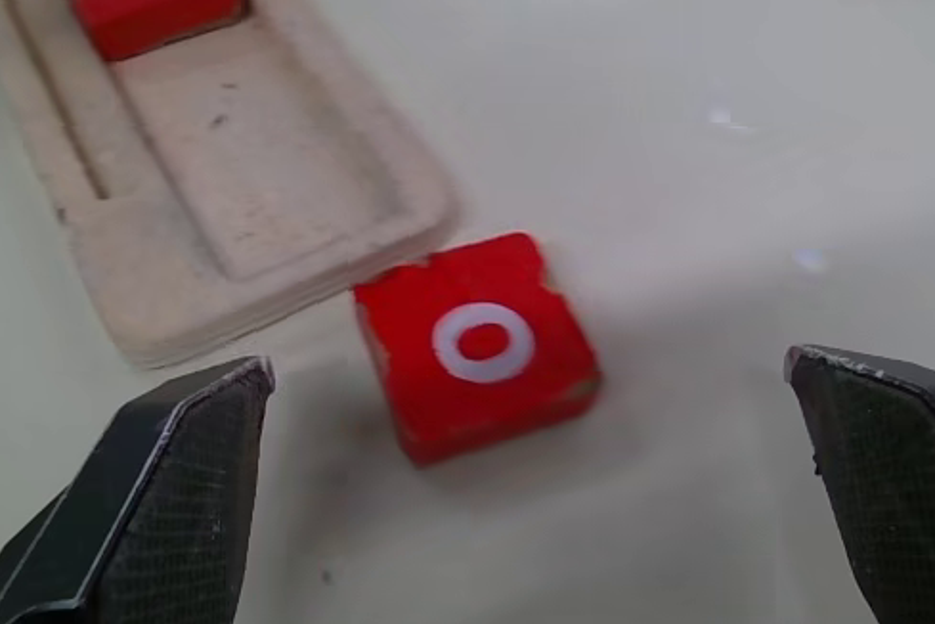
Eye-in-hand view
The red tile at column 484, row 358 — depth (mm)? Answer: Roughly 111mm.
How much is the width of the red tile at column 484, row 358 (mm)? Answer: Roughly 30mm.
